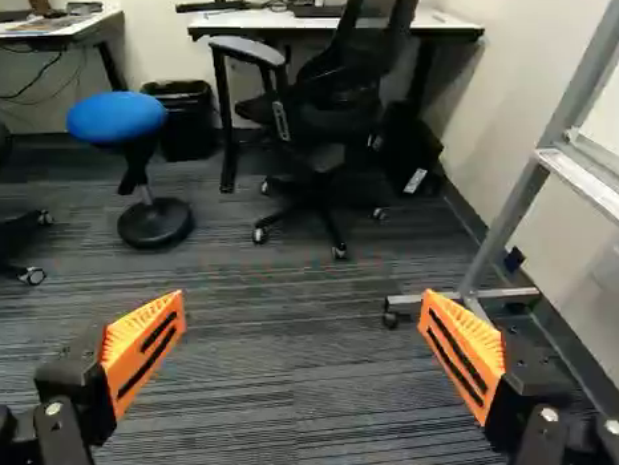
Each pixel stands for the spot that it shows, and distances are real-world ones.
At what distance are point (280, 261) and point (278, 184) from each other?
0.508 metres

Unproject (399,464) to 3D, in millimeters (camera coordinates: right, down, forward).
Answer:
(229, 594, 820)

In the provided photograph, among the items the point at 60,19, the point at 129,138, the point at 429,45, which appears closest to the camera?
the point at 129,138

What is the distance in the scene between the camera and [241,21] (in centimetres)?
128.3

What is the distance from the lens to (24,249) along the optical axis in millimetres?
1294

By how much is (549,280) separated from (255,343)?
3.337ft

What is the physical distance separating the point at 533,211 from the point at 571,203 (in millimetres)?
151

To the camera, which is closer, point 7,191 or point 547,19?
point 547,19

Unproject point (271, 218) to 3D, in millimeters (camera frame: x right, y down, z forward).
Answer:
(-171, -66, 1397)

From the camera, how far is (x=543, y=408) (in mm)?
109

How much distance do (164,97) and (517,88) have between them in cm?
162.4

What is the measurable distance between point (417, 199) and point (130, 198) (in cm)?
151.2

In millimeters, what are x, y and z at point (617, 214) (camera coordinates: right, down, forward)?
(517, -31, 545)

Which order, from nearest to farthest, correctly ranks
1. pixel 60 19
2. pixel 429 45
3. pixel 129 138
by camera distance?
pixel 129 138 → pixel 60 19 → pixel 429 45

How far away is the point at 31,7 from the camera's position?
1.451 meters

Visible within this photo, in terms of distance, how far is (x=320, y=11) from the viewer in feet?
4.764

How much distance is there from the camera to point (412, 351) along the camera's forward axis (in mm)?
1053

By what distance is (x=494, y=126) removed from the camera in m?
1.340

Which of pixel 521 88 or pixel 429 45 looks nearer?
pixel 521 88

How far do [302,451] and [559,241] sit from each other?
3.357 feet

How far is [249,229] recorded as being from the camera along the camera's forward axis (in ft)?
4.810

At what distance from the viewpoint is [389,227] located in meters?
1.519

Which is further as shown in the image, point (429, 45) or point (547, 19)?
point (429, 45)
